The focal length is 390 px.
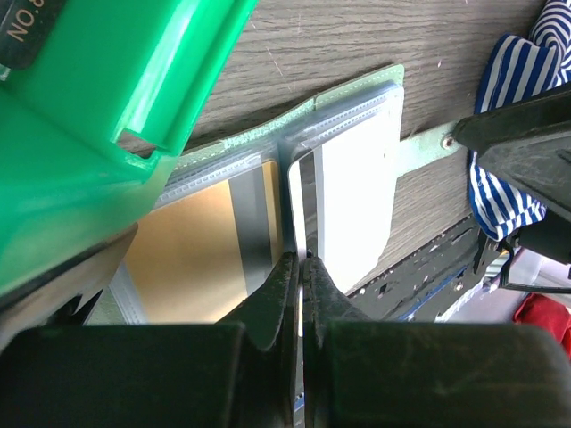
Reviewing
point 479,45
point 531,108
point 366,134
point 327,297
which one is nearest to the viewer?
point 327,297

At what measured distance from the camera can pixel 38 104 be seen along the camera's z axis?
0.068 metres

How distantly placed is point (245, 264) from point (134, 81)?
0.087 meters

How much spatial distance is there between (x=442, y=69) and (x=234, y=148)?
14.0cm

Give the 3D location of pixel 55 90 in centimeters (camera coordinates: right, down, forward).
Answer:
(-3.9, -2.1, 6.8)

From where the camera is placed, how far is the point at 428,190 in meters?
0.247

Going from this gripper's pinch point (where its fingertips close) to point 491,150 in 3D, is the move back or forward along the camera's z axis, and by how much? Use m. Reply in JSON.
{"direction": "forward", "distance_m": 0.025}

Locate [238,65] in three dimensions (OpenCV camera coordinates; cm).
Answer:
(-1.4, -4.6, 12.1)

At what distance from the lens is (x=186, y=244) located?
12.0cm

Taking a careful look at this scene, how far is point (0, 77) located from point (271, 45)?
7.7 cm

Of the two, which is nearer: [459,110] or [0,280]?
[0,280]

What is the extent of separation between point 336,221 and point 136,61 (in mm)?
112

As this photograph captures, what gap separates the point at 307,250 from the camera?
0.154 meters

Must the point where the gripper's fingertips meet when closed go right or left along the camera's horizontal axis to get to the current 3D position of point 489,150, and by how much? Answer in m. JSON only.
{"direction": "right", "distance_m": 0.090}

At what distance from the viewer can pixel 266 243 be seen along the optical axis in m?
0.145

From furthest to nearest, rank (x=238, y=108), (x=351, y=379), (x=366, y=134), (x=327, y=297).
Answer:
(x=366, y=134)
(x=238, y=108)
(x=327, y=297)
(x=351, y=379)

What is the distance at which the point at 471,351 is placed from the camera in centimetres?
3.2

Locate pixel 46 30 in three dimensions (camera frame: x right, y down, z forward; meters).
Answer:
(-0.048, -0.037, 0.080)

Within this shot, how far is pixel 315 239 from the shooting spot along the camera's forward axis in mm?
156

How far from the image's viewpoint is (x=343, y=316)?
86 millimetres

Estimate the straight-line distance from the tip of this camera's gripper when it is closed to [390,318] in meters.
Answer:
0.167

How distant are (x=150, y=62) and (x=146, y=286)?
0.072m

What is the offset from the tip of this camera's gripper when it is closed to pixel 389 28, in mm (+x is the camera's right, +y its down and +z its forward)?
(39, -98, 12)

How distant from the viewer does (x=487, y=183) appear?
0.282m

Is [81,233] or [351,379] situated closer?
[351,379]

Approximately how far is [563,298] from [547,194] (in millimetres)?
530

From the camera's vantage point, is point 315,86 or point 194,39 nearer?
point 194,39
